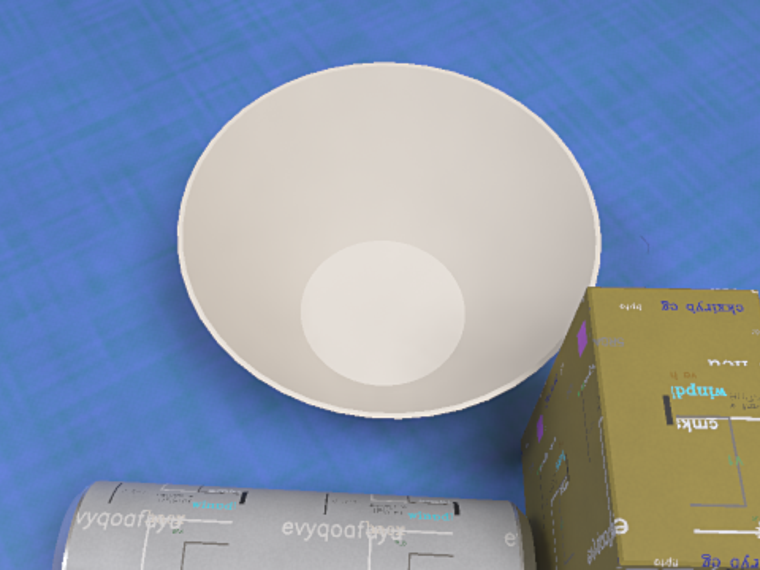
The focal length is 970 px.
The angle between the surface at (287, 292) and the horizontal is 59 deg.
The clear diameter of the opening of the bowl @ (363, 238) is 131 mm.
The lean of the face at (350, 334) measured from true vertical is 90 deg.
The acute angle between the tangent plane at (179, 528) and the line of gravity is 74 deg.
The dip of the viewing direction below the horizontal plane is 60 deg.
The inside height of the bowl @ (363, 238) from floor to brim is 60 mm.
